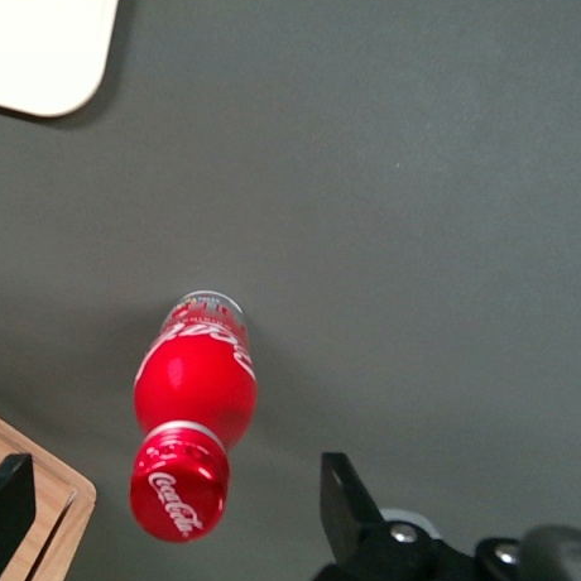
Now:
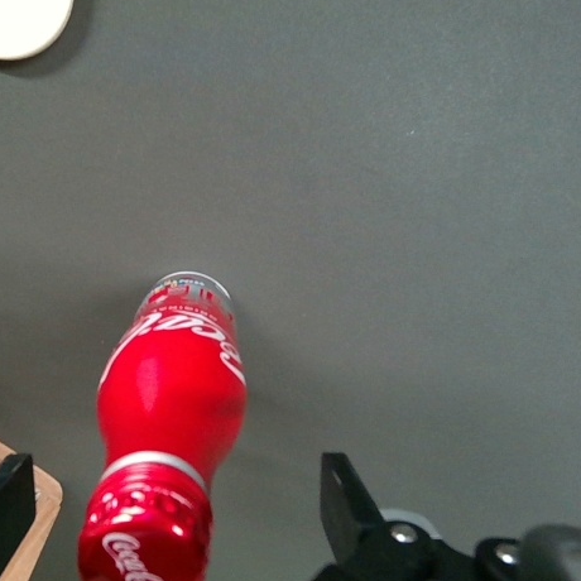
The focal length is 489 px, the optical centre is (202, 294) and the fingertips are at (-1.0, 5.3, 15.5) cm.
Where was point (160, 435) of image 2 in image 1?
[187, 411]
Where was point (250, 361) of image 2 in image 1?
[262, 368]
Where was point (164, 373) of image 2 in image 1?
[188, 369]
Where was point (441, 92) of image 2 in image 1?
[421, 130]
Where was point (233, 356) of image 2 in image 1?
[244, 356]
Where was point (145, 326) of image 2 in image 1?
[171, 333]
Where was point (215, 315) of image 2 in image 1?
[229, 325]
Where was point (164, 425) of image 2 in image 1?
[190, 406]
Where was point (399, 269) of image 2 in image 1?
[392, 285]
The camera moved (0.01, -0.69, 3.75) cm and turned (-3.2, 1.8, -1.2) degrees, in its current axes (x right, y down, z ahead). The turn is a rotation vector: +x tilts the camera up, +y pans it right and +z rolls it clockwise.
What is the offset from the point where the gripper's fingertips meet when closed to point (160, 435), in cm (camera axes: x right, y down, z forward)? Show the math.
Match in image 1: (187, 411)
Lens distortion: small
Without the rotation = (187, 411) rotated by (3.2, -1.8, 1.2) degrees = (170, 382)
Parallax in y = 382 - 435 = -53 px
Pixels from centre = 382 - 294 = 88 px
Depth = (focal length * move down - pixels from centre * move ahead) / parallax = (489 * (-0.69) - 88 * 3.75) / (-53) = (-337.41 - 330) / (-53) = -667.41 / (-53) = 12.6 cm
Right of the camera = (x - centre x) * depth / focal length = (160 - 202) * 12.6 / 489 = -1.1 cm
Down from the camera = (y - centre y) * depth / focal length = (435 - 294) * 12.6 / 489 = 3.6 cm
Offset = (right, down, depth) - fingertips = (-1.1, 3.6, 12.6) - (-1.0, 5.3, 15.5) = (-0.1, -1.7, -2.9) cm
If I closed now, would that point be between the fingertips? no
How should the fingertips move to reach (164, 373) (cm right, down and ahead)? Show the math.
Match in image 1: (188, 369)
Lens distortion: small
Without the rotation = (188, 369) rotated by (3.2, -1.8, 1.2) degrees = (171, 341)
Parallax in y = 341 - 373 = -32 px
Pixels from centre = 341 - 294 = 47 px
Depth = (focal length * move down - pixels from centre * move ahead) / parallax = (489 * (-0.69) - 47 * 3.75) / (-32) = (-337.41 - 176.25) / (-32) = -513.66 / (-32) = 16.1 cm
Right of the camera = (x - centre x) * depth / focal length = (164 - 202) * 16.1 / 489 = -1.3 cm
Down from the camera = (y - centre y) * depth / focal length = (373 - 294) * 16.1 / 489 = 2.6 cm
Offset = (right, down, depth) - fingertips = (-1.3, 2.6, 16.1) - (-1.0, 5.3, 15.5) = (-0.3, -2.7, 0.6) cm
If I closed now, would that point be between the fingertips? no
